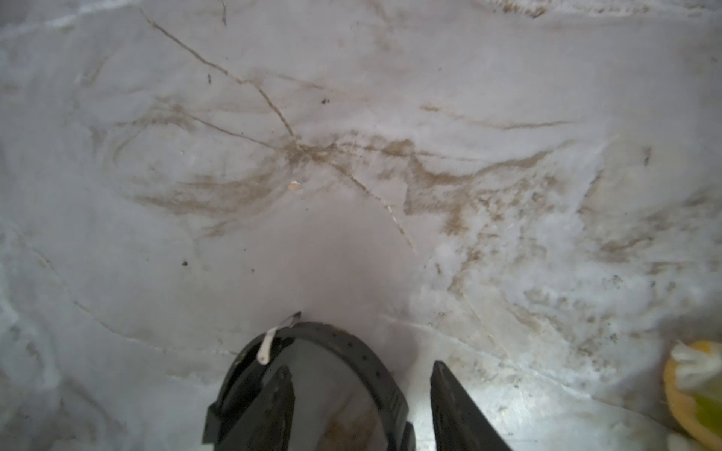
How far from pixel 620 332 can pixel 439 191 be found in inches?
3.38

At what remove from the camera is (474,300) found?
4.13 inches

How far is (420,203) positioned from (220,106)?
0.103 metres

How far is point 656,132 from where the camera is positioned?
0.097m

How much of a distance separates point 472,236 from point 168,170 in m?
0.144

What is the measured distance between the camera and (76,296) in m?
0.129

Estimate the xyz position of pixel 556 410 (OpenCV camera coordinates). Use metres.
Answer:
(0.080, 0.066, 0.100)

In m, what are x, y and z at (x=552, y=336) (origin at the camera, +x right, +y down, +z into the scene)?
(0.078, 0.038, 0.101)

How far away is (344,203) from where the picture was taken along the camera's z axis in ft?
0.368

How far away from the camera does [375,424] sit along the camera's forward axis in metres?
0.108

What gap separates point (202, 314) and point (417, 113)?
0.131 meters

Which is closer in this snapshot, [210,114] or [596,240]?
[596,240]

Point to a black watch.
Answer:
(340, 337)

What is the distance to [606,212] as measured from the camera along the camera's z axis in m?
0.099

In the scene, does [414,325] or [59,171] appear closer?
[414,325]

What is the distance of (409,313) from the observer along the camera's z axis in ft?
0.355

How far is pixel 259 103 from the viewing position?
118mm

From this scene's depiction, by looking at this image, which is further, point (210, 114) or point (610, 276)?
point (210, 114)
